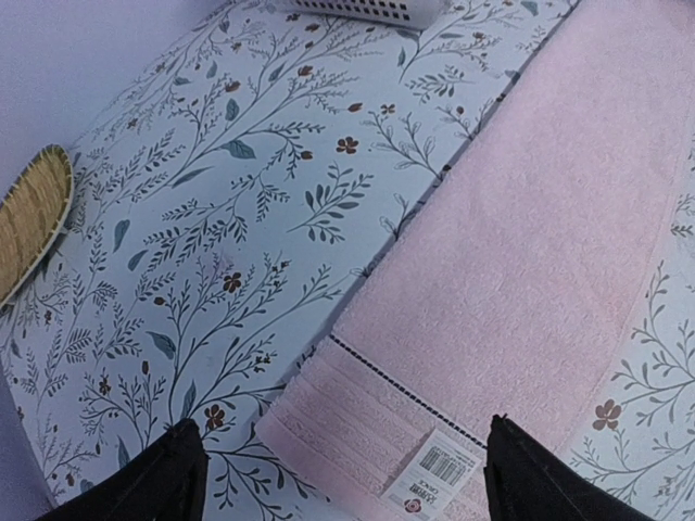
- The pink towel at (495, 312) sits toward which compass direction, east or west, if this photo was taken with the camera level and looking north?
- East
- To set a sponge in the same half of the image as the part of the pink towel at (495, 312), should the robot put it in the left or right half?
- Right
